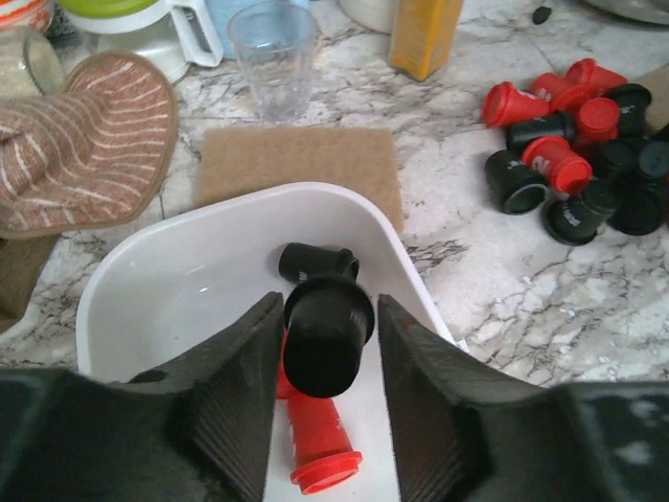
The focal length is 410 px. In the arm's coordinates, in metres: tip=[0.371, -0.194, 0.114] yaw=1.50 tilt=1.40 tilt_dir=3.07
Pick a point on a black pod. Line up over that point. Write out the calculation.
Black pod: at (572, 220)
Where the gripper would land: (317, 301)
Gap right in the image ≈ 0.167 m
Gap up in the image ≈ 0.094 m
Image right, in the arm's axes = (cos(yaw), sin(yaw)) = (cos(1.50), sin(1.50)) = (0.071, 0.997)
Image up, in the arm's axes = (-sin(yaw), cos(yaw)) = (-0.997, 0.071)
Move = gap right × image right + gap up × image up = 0.167 × (0.071, 0.997) + 0.094 × (-0.997, 0.071) = (-0.082, 0.173) m
Goal = tip + move = (0.371, -0.194) + (-0.082, 0.173) = (0.289, -0.021) m
Distance to move = √((-0.082)² + 0.173²) = 0.191 m
Lined up already (within 0.02 m)? 0.191 ≥ 0.02, so no
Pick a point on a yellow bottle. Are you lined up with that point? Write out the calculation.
Yellow bottle: at (425, 23)
Where the gripper would land: (317, 301)
Gap right in the image ≈ 0.080 m
Gap up in the image ≈ 0.257 m
Image right, in the arm's axes = (cos(yaw), sin(yaw)) = (cos(1.50), sin(1.50)) = (0.071, 0.997)
Image up, in the arm's axes = (-sin(yaw), cos(yaw)) = (-0.997, 0.071)
Move = gap right × image right + gap up × image up = 0.080 × (0.071, 0.997) + 0.257 × (-0.997, 0.071) = (-0.251, 0.098) m
Goal = tip + move = (0.371, -0.194) + (-0.251, 0.098) = (0.120, -0.096) m
Distance to move = √((-0.251)² + 0.098²) = 0.269 m
Lined up (within 0.02 m)? 0.269 ≥ 0.02, so no
